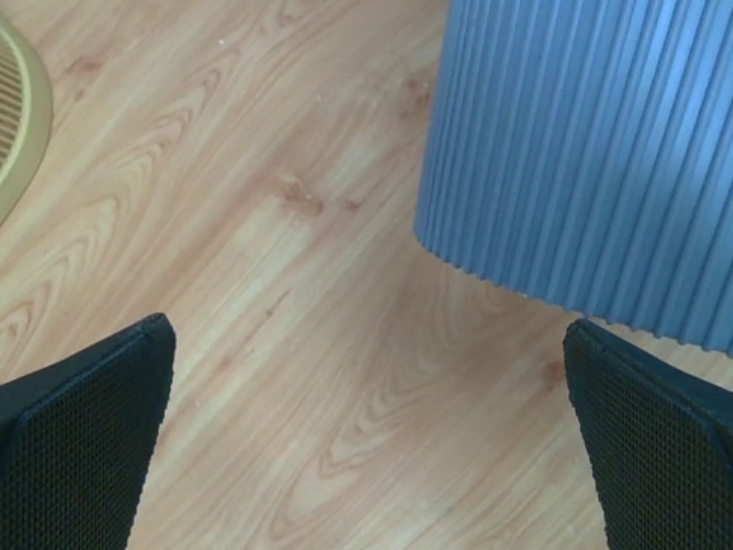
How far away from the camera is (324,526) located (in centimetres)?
34.8

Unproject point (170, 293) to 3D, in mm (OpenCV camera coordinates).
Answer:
(-116, 11, 387)

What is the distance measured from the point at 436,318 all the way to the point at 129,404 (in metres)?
0.239

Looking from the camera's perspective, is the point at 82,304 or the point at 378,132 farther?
the point at 82,304

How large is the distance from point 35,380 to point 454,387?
0.856ft

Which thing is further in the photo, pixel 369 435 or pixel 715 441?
pixel 369 435

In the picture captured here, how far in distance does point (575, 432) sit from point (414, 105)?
195 mm

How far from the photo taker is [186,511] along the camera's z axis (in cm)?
36.7

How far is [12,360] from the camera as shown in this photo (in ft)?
1.330

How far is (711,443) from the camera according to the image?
86mm

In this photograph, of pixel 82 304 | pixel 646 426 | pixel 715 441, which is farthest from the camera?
pixel 82 304

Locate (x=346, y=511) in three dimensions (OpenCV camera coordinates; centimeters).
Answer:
(-1.0, 12.3, 34.6)

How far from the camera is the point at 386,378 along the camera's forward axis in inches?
13.82

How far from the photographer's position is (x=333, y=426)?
1.161 ft

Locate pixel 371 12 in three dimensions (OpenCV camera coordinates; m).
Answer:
(0.003, -0.157, 0.383)

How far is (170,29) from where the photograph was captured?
0.413 m

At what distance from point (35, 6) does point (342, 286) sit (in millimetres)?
298

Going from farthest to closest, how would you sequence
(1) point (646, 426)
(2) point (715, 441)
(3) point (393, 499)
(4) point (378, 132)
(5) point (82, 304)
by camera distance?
(5) point (82, 304)
(4) point (378, 132)
(3) point (393, 499)
(1) point (646, 426)
(2) point (715, 441)

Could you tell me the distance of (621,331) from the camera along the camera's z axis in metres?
0.327

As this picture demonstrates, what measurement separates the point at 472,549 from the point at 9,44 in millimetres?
410

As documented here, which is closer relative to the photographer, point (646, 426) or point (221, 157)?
point (646, 426)

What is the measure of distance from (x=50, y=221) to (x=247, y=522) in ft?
0.732

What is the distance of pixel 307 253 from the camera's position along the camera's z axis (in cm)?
37.1
